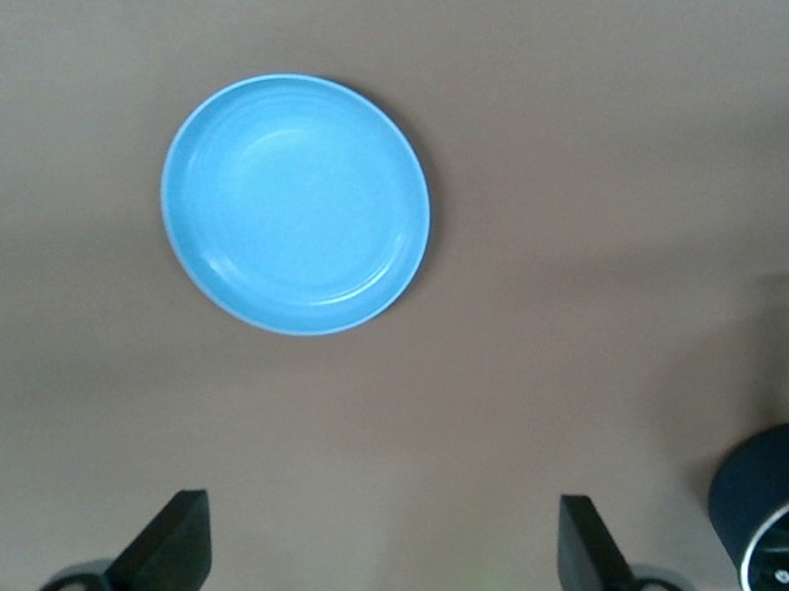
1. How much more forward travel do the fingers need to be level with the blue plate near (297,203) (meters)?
0.30
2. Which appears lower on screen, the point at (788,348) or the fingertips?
the fingertips
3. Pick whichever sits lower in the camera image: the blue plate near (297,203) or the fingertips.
the fingertips
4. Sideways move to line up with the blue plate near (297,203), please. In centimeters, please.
9 left
